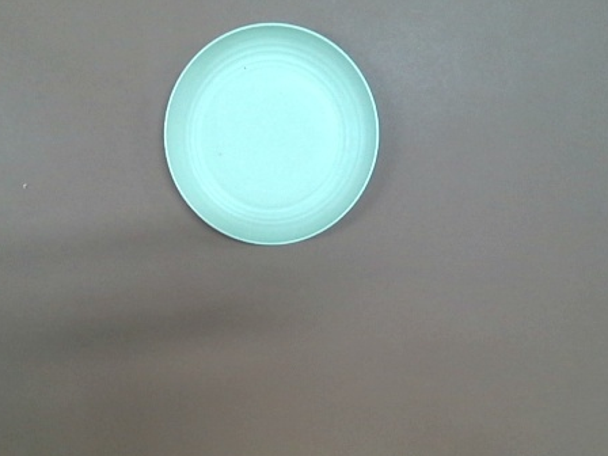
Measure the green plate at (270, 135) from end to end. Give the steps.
Real size: about 22.5 cm
Edge pixels: (271, 23), (271, 244)
Size in the image = 244 - 23 = 221 px
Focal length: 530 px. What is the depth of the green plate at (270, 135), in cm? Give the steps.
Depth = focal length * real size / size in the image = 530 * 22.5 / 221 = 54.0 cm
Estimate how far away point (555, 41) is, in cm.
53.2
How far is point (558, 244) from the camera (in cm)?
58.4
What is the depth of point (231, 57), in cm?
54.1
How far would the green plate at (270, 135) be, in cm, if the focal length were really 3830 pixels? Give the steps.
Depth = focal length * real size / size in the image = 3830 * 22.5 / 221 = 389.9 cm
